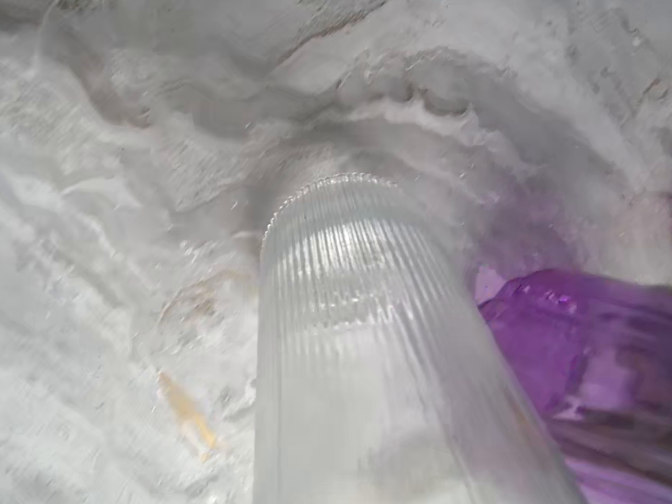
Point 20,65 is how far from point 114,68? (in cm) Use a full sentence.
The distance of point 114,68 from point 20,65 is about 4.2 cm.
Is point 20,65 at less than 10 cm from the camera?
Nope.
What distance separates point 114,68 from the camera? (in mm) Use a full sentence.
From the viewpoint of this photo, point 114,68 is 230 mm away.
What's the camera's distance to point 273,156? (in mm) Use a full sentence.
Point 273,156 appears at a camera distance of 255 mm.
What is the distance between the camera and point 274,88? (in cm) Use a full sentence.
The camera is separated from point 274,88 by 25.6 cm.
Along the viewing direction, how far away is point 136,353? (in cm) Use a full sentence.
Seen from the camera, point 136,353 lies at a depth of 23.2 cm.
